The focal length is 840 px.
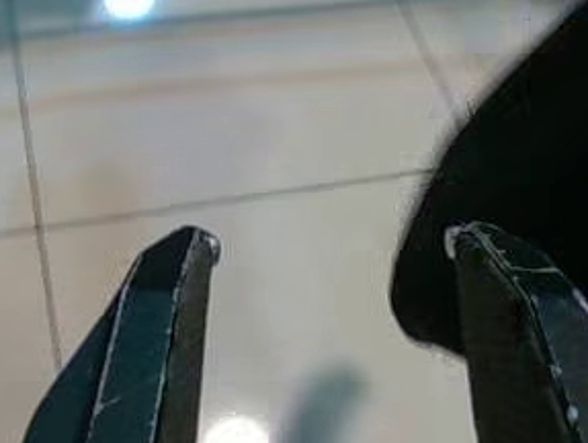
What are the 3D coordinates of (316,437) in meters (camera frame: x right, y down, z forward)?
(0.021, 0.206, 0.829)

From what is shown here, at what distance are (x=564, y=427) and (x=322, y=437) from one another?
2.550ft

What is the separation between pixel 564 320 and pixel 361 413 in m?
0.79

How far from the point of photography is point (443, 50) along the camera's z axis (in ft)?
3.64

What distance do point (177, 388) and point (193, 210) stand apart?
2.749 ft

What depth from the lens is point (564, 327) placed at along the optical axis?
86 mm

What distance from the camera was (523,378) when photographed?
87 millimetres

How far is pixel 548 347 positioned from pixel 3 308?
0.81m

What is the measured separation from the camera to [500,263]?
0.322ft

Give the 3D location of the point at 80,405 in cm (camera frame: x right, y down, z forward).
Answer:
(-1.9, 1.7, 7.8)

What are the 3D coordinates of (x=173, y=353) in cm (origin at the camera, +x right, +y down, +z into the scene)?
(-1.2, 1.3, 8.3)

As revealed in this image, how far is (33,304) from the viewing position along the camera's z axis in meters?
0.84

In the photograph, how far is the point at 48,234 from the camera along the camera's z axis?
872mm

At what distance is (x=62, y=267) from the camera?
0.86 m

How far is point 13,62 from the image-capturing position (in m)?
0.96

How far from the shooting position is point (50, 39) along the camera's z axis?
3.254 ft
